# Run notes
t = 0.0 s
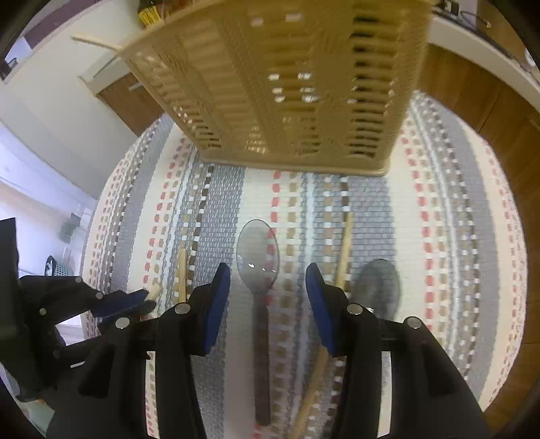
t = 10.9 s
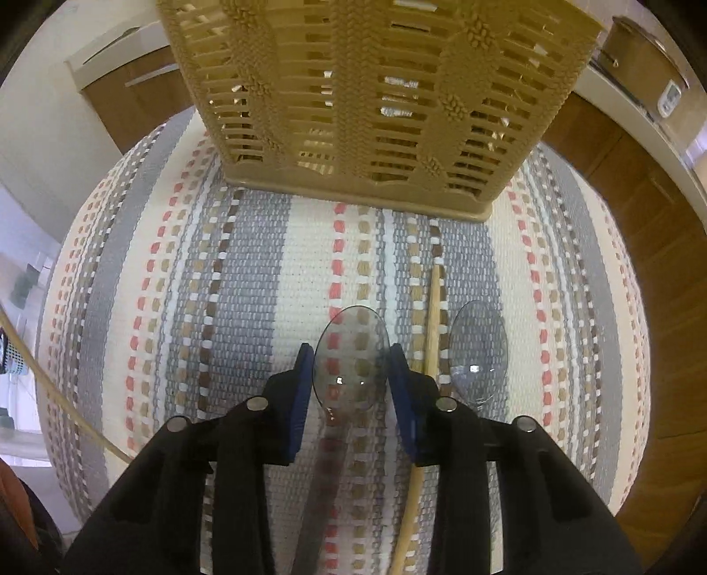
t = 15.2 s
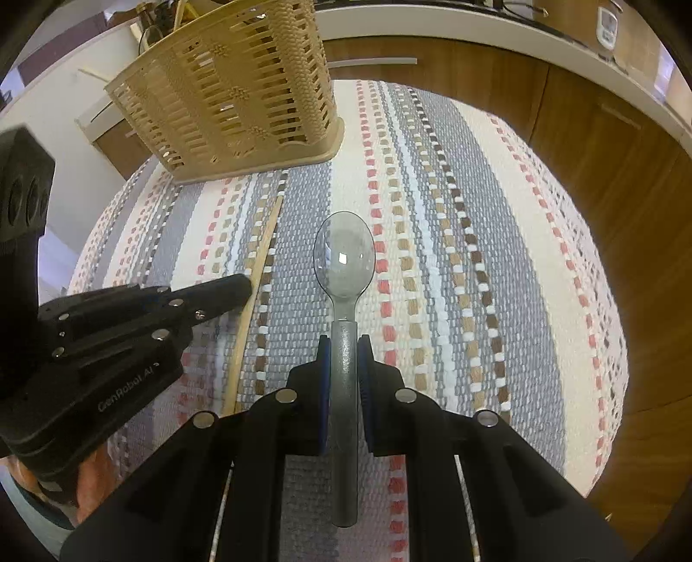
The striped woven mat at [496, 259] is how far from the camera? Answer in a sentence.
The camera is 13.9 cm from the striped woven mat at [496, 259].

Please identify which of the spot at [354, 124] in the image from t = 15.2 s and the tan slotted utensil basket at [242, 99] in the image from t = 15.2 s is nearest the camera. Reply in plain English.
Looks like the tan slotted utensil basket at [242, 99] in the image from t = 15.2 s.

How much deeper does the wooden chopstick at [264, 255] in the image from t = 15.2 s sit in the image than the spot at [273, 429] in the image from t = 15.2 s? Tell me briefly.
Approximately 10.3 cm.

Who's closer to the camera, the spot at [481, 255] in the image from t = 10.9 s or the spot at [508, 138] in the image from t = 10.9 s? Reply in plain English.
The spot at [508, 138] in the image from t = 10.9 s, it seems.

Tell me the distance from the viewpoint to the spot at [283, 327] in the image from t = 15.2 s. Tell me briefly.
About 14.4 cm from the camera.

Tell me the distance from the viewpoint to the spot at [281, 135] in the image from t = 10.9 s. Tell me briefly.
Roughly 12.1 cm from the viewpoint.

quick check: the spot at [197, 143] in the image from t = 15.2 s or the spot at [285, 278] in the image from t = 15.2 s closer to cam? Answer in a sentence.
That would be the spot at [285, 278] in the image from t = 15.2 s.

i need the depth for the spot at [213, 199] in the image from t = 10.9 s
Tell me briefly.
Roughly 16.2 cm.

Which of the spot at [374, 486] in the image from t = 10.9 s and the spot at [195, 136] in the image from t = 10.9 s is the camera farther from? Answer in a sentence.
The spot at [195, 136] in the image from t = 10.9 s is deeper.

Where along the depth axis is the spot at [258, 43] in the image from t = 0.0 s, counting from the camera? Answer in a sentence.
The spot at [258, 43] in the image from t = 0.0 s sits about 7.7 cm away.

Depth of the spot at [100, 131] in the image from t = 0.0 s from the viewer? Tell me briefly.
Close to 43.7 cm.

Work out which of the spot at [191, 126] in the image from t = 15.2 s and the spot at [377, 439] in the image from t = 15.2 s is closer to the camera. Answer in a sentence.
That's the spot at [377, 439] in the image from t = 15.2 s.

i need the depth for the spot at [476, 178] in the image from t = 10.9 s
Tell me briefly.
Approximately 13.1 cm.

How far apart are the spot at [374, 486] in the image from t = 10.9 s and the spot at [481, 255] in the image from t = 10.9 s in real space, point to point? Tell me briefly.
~14.3 cm

